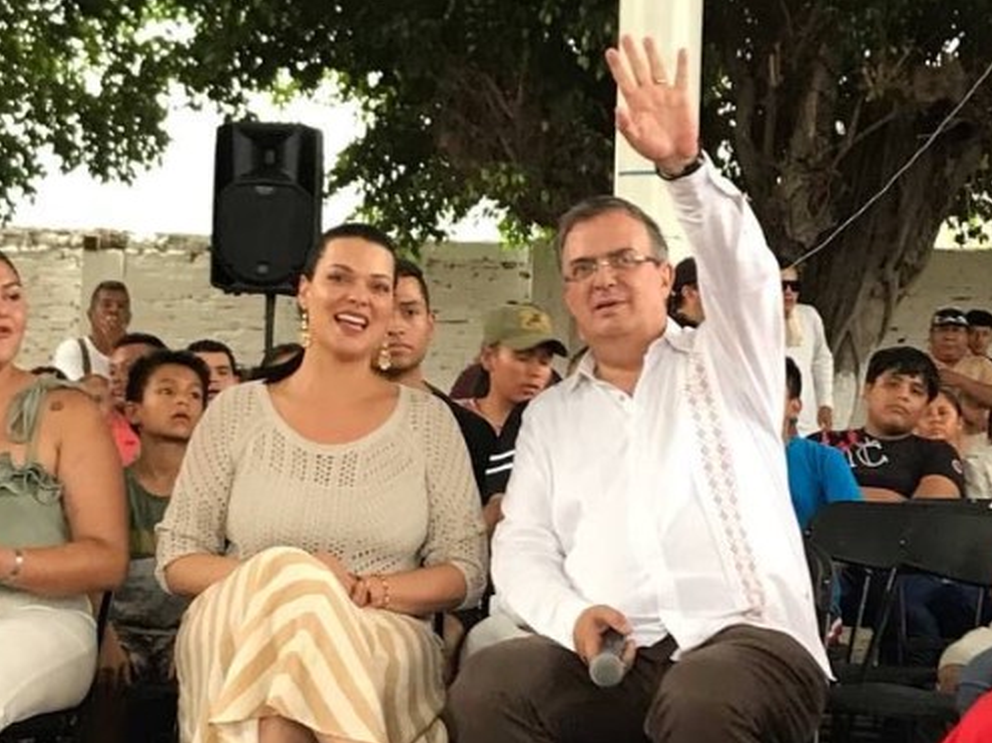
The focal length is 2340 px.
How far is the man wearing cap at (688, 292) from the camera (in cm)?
684.0
